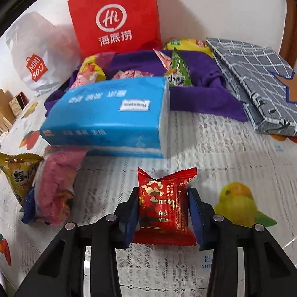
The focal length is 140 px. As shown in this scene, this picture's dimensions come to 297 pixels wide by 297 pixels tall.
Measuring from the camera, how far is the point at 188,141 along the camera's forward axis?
161mm

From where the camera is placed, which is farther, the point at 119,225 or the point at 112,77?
the point at 112,77

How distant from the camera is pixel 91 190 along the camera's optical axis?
5.60 inches

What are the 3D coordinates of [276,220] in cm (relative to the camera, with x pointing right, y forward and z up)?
(12.9, 8.5, -7.4)

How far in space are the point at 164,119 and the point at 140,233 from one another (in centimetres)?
10.3

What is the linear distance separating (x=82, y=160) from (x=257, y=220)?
8.30 inches

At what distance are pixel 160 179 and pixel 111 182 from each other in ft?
0.204

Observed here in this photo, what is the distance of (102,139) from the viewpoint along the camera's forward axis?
131 millimetres

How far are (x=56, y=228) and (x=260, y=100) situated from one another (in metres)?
0.297

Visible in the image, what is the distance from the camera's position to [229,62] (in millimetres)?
188

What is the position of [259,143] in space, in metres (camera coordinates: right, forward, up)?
(0.143, 0.143, 0.009)

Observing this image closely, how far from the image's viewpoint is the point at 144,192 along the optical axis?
4.05 inches

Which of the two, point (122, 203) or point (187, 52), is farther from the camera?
point (187, 52)

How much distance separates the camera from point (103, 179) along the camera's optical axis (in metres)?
0.148

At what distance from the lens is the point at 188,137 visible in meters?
0.164

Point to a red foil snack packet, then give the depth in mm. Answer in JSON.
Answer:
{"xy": [165, 205], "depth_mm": 95}

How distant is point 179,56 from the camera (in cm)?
18.3

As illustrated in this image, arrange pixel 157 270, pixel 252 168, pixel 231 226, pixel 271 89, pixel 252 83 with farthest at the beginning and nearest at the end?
pixel 271 89 > pixel 252 83 > pixel 252 168 > pixel 157 270 > pixel 231 226
